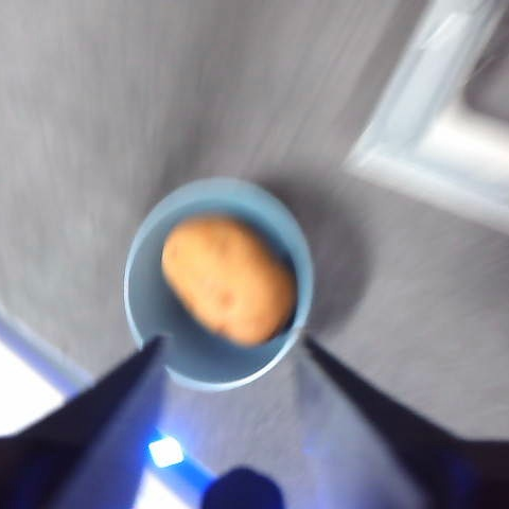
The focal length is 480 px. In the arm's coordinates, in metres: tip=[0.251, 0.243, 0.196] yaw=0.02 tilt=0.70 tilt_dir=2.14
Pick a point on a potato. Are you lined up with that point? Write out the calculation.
Potato: at (231, 283)
Where the gripper would land, going straight down: (350, 352)
Error right in the picture ≈ -0.055 m
Error up in the picture ≈ 0.036 m
Picture right, in the arm's axes = (cos(yaw), sin(yaw)) = (cos(0.02), sin(0.02)) = (1.000, 0.020)
Picture up, in the arm's axes = (-sin(yaw), cos(yaw)) = (-0.020, 1.000)
Move = error right × picture right + error up × picture up = -0.055 × (1.000, 0.020) + 0.036 × (-0.020, 1.000) = (-0.056, 0.035) m
Goal = tip + move = (0.251, 0.243) + (-0.056, 0.035) = (0.195, 0.278) m
Length of the move = √((-0.056)² + 0.035²) = 0.066 m
Lined up (within 0.02 m)? 0.066 ≥ 0.02, so no
